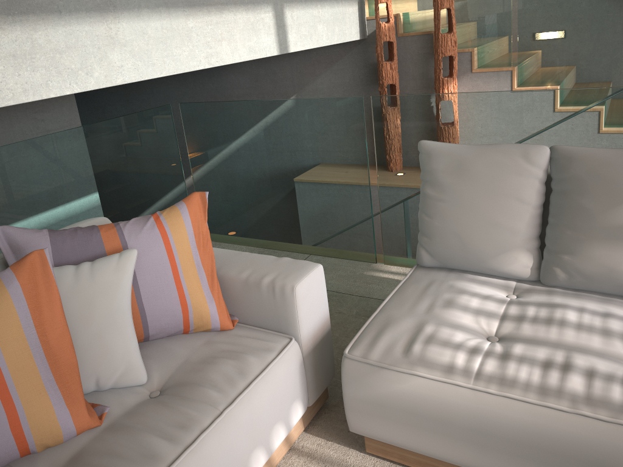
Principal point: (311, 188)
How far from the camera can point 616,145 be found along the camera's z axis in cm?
233

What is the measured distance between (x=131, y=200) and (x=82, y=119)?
4.55 metres

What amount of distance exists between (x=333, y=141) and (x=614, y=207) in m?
1.58

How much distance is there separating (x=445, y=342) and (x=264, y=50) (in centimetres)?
246

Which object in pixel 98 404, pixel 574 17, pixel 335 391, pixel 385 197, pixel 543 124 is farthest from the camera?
pixel 574 17

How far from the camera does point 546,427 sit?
1.36 metres

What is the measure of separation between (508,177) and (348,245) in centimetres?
142

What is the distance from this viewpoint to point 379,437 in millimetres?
1667

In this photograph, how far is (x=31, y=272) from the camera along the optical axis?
1454mm

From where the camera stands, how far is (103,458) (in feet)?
4.36

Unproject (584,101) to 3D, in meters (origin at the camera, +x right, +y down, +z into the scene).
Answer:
(1.19, -0.38, 2.34)

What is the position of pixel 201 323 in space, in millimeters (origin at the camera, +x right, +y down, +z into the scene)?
(-368, 454, 1802)

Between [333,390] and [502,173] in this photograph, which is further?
[333,390]

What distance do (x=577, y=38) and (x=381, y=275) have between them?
8.53 feet

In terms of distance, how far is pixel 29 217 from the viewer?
108 inches

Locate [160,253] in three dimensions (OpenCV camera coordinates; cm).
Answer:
(-49, 22, 177)

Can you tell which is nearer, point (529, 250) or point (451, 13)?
point (529, 250)

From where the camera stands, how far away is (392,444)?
1661 millimetres

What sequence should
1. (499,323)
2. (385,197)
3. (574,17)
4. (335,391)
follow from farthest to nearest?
(574,17)
(385,197)
(335,391)
(499,323)

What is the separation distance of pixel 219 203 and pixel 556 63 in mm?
2858

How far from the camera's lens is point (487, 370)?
1.49 metres

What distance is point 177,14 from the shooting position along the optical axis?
2.86m

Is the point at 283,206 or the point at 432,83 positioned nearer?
the point at 283,206
